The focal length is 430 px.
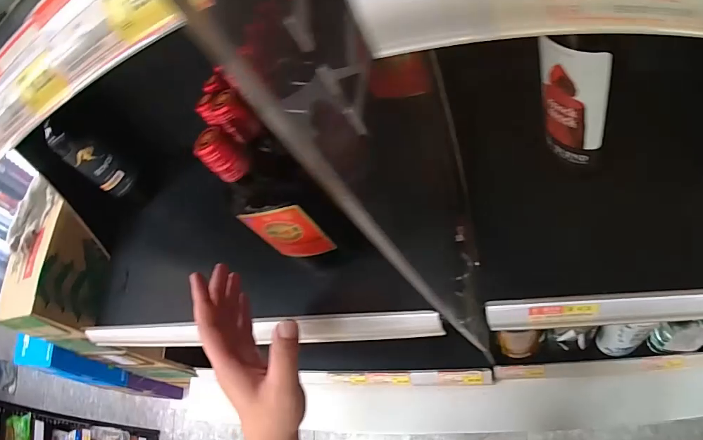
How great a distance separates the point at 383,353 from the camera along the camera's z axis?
2.059ft

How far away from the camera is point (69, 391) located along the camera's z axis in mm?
2180

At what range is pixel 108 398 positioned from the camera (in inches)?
76.27

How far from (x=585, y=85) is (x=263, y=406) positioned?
350 mm

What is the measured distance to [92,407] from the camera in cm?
196.0

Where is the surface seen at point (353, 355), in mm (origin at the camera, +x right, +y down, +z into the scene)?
(0, 208, 643)

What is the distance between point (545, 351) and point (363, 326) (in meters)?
0.314

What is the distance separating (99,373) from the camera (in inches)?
31.16

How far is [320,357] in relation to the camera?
66.3 cm

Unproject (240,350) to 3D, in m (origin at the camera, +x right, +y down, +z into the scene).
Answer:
(-0.096, 0.106, 0.347)

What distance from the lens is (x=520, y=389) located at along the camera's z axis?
59.2 cm

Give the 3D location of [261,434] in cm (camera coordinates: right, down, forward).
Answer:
(-7.9, 16.8, 31.5)

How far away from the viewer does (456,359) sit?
60.0 cm

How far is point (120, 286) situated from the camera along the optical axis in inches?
23.24
